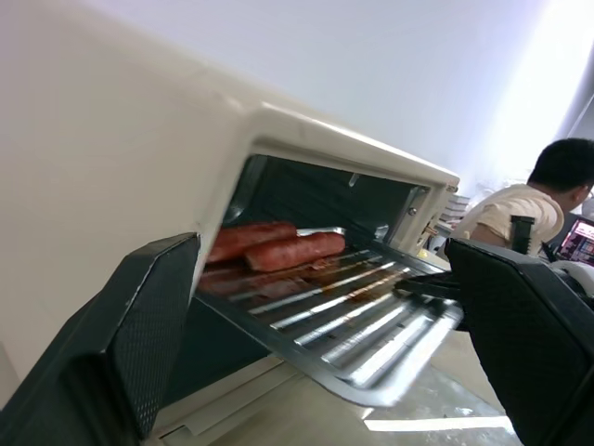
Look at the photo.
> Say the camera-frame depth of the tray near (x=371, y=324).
21.1 centimeters
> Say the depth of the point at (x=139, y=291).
6.6 centimeters
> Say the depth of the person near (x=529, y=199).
106.8 centimeters
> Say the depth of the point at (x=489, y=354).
7.8 centimeters
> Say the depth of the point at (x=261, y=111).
12.2 centimeters
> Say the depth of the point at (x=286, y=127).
13.5 centimeters
